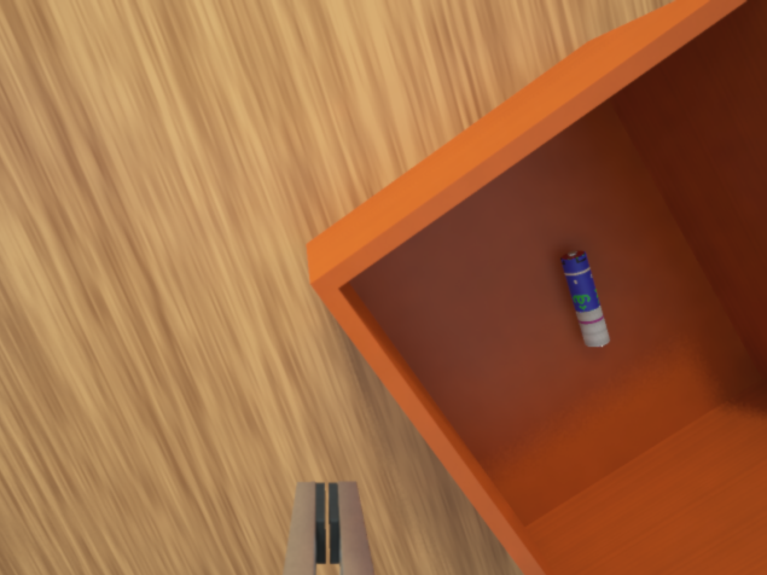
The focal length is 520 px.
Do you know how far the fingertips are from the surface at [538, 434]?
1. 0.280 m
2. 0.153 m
2. 0.153 m
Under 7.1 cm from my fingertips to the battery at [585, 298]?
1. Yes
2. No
2. No
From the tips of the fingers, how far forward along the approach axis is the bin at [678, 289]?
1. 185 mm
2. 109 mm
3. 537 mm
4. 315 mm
2. 109 mm
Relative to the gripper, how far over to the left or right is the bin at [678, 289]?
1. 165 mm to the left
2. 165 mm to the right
2. 165 mm to the right
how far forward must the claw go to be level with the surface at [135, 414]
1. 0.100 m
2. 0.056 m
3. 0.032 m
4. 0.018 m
1. 0.100 m
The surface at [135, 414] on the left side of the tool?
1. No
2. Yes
2. Yes
